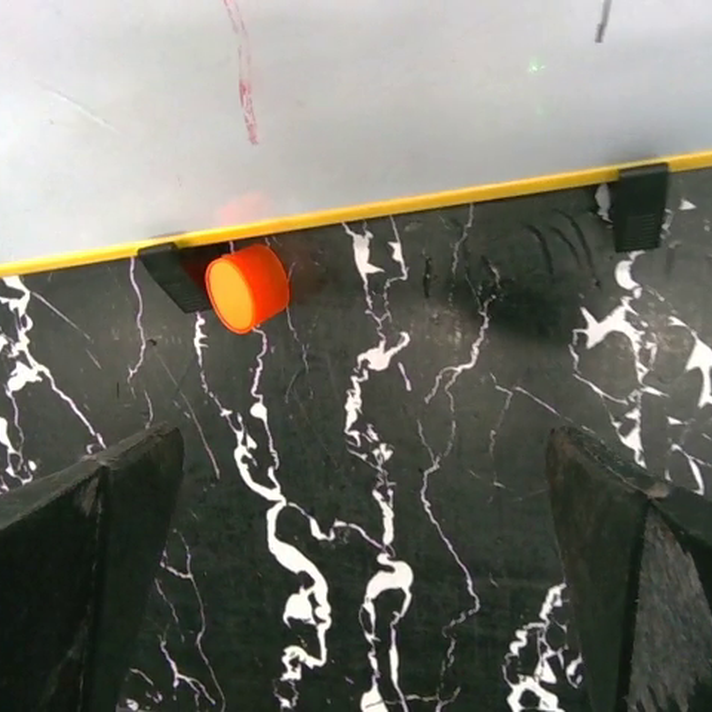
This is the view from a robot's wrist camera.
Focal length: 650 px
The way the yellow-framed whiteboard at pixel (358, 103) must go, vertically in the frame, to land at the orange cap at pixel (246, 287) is down.
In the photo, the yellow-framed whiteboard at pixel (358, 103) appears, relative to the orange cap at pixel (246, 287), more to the right.
